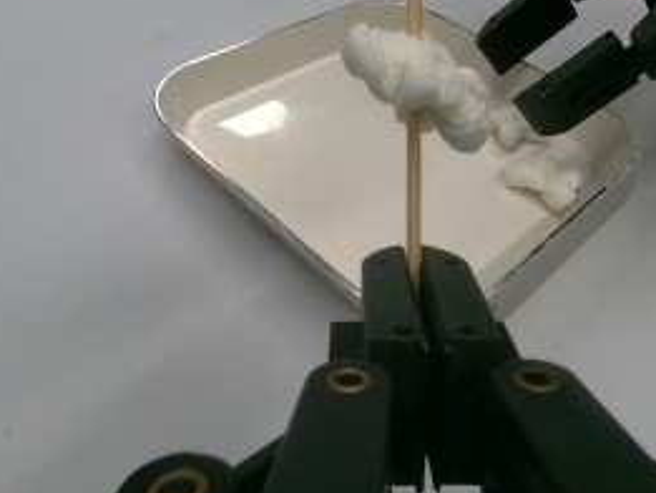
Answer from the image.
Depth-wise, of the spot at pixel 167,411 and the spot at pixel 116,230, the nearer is the spot at pixel 167,411.
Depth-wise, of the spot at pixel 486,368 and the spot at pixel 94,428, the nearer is the spot at pixel 486,368.
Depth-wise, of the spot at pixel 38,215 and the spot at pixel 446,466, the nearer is the spot at pixel 446,466.
